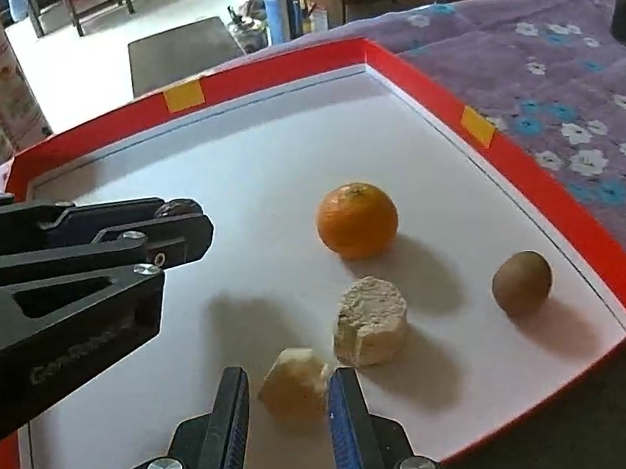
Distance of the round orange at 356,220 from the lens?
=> Approximately 0.178 m.
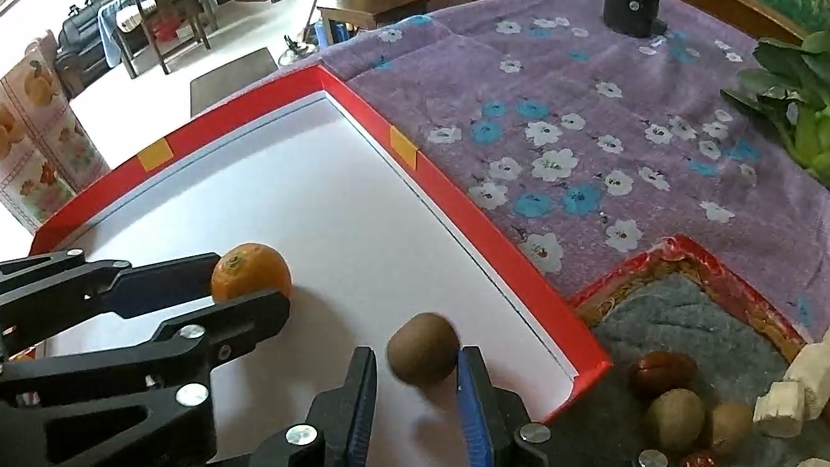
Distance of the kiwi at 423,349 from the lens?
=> Approximately 0.121 m.
